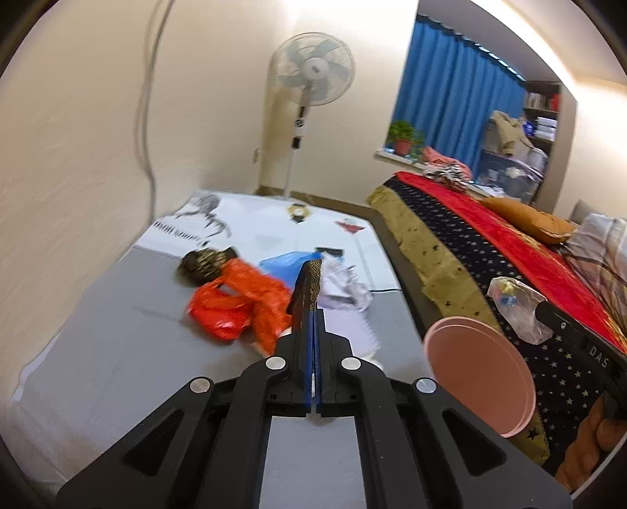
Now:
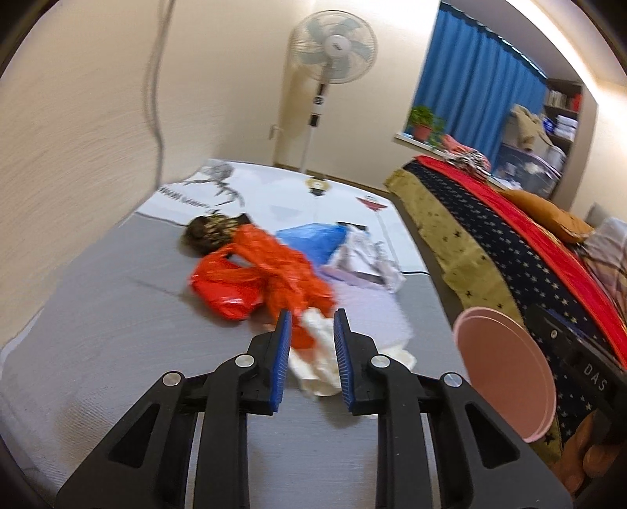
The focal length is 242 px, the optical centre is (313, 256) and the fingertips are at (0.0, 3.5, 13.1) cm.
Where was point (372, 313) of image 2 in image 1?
[341, 330]
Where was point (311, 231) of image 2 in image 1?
[291, 259]
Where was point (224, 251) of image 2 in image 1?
[216, 283]
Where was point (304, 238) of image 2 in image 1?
[284, 266]
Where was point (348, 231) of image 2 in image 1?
[323, 258]
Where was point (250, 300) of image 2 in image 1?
[240, 323]
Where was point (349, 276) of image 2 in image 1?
[323, 299]
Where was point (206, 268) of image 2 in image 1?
[201, 297]
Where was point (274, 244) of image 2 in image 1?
[257, 275]
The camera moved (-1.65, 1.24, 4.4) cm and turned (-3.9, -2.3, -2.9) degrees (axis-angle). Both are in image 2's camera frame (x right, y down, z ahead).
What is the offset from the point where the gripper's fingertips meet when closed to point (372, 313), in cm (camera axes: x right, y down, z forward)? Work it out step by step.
In image 1: (341, 330)
Lens distortion: small
Corrected for the turn = (341, 330) rotated by (3.9, 2.3, 2.9) degrees = (347, 314)
Shift in x = 347 - 372 = -25 px
Pixels from centre = 347 - 313 = 34 px
Depth = (focal length · move right - pixels from centre · move ahead) / shift = (242 · (-1.65) - 34 · 4.4) / (-25) = (-399.3 - 149.6) / (-25) = -548.9 / (-25) = 22.0 cm
Right of the camera ≈ 5.6 cm
Down from the camera ≈ 5.4 cm
Offset = (right, down, depth) - fingertips = (5.6, 5.4, 22.0) - (0.0, 3.5, 13.1) = (5.6, 1.9, 8.9) cm
Is that point where the fingertips would close? no
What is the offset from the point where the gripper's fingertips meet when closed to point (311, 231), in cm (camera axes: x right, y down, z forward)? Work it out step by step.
In image 1: (291, 259)
Lens distortion: too large to triangulate
Estimated depth ≈ 32.4 cm
Right of the camera = (x - centre x) · depth / focal length = (311 - 313) · 32.4 / 242 = -0.3 cm
Down from the camera = (y - centre y) · depth / focal length = (231 - 256) · 32.4 / 242 = -3.3 cm
Offset = (right, down, depth) - fingertips = (-0.3, -3.3, 32.4) - (0.0, 3.5, 13.1) = (-0.3, -6.8, 19.3) cm
Is that point where the fingertips would close? no
